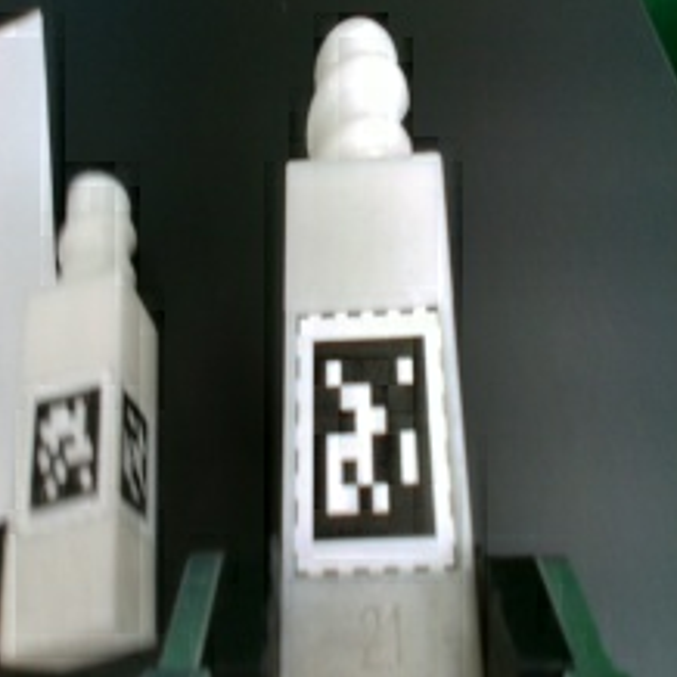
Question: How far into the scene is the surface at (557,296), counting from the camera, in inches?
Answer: Maybe 6.9 in.

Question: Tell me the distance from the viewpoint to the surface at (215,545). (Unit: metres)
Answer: About 0.161 m.

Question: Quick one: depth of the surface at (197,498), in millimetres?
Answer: Maybe 164 mm.

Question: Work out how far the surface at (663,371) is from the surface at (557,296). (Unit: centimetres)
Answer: That's roughly 3.7 cm.

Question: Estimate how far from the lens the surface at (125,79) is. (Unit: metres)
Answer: 0.204 m.

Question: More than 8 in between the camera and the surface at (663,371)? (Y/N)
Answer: N

